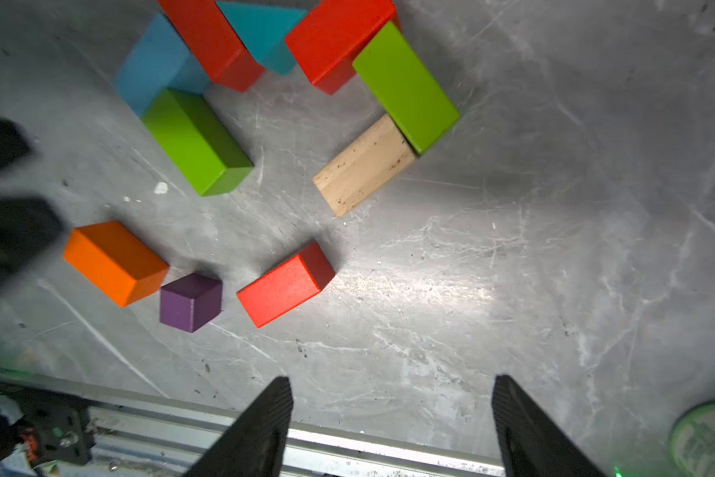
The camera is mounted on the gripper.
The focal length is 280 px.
Question: How much should the claw move across and up or down to aim at the green wooden brick located at [190, 133]?
Answer: left by 0.126 m and up by 0.061 m

Question: What side-to-side motion aligns the claw with the orange brick located at [107, 253]?
Answer: left by 0.212 m

Question: How much space is there between your fingertips and the red brick located at [295, 281]?
Answer: 0.114 m

Question: Horizontal alignment with the purple cube located at [193, 295] requires moving which way, left or right?
Answer: left

